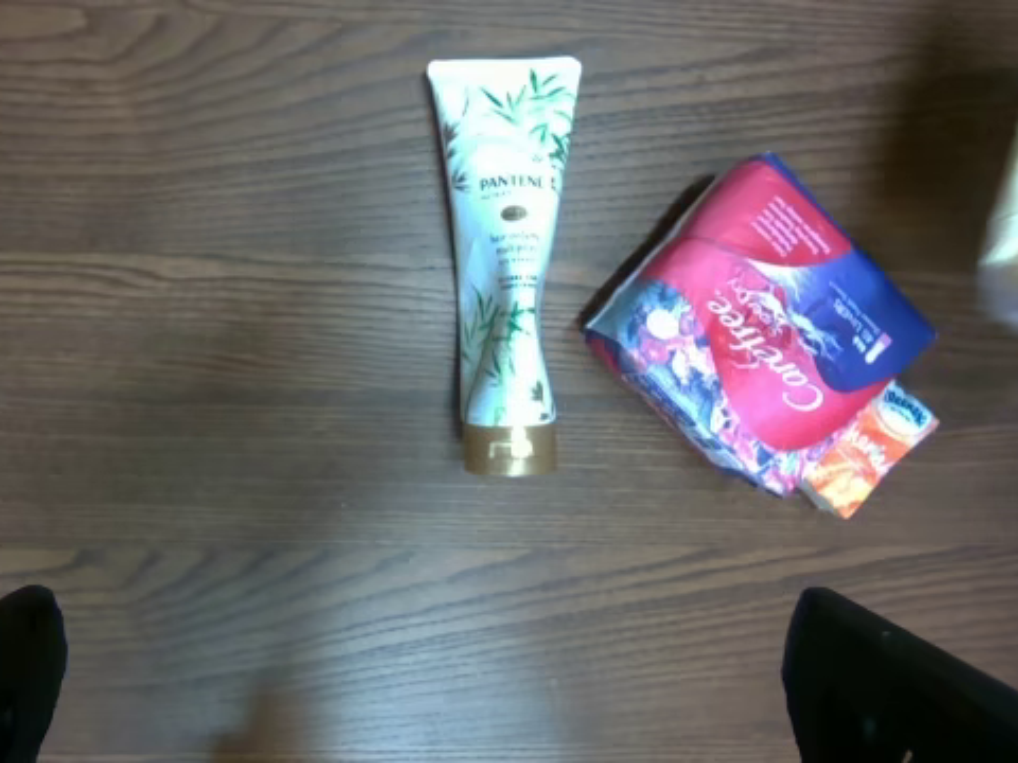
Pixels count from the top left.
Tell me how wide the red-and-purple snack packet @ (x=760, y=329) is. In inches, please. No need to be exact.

5 inches

